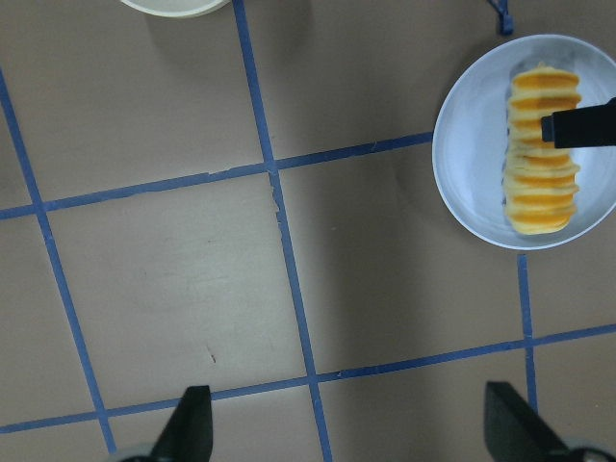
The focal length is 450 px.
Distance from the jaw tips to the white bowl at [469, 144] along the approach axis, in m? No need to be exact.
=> I'd say 0.30 meters.
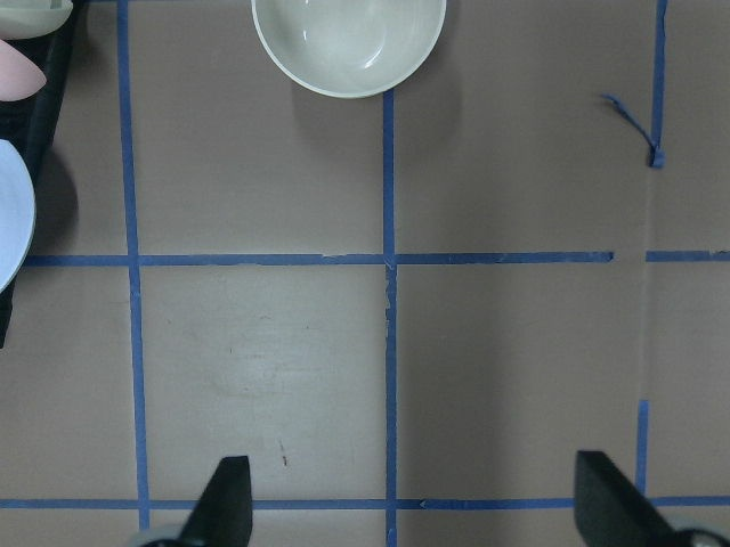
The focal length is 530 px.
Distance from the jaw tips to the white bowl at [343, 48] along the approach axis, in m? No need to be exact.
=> I'd say 0.33 meters.
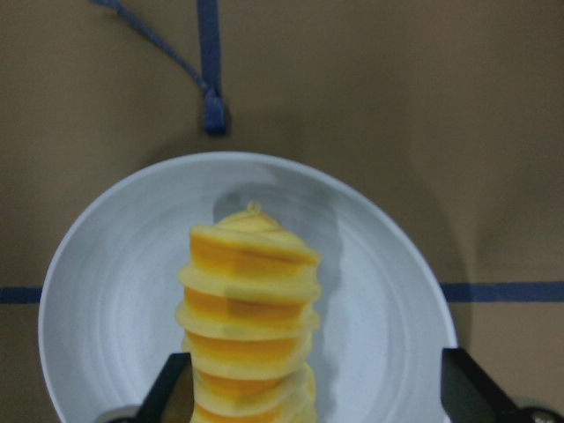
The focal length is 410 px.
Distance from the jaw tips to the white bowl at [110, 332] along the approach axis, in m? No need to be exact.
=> I'd say 0.07 meters.
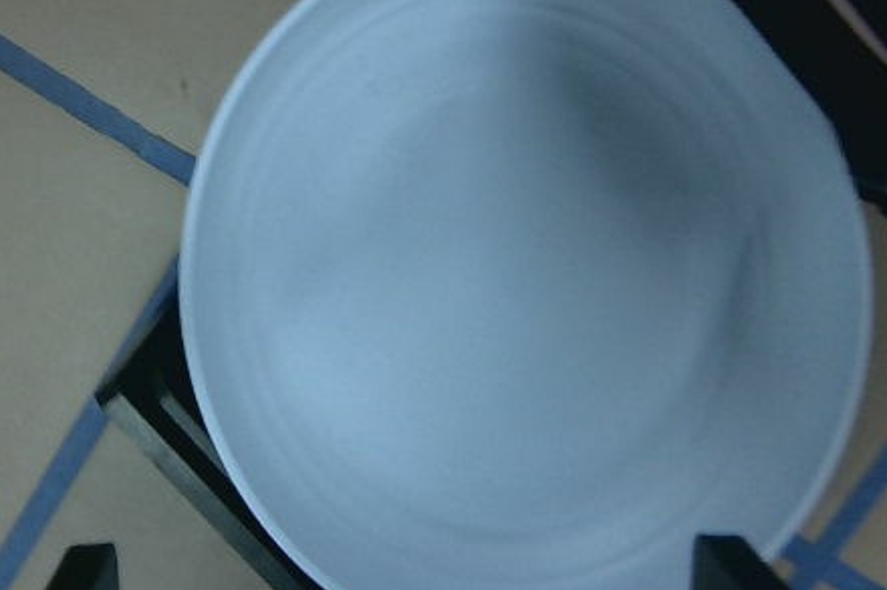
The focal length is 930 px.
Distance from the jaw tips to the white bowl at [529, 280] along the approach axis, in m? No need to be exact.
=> I'd say 0.14 meters.
